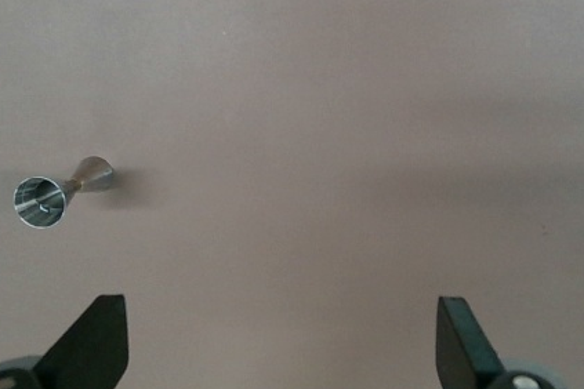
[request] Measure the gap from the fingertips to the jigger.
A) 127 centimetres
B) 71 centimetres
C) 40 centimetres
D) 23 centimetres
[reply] C
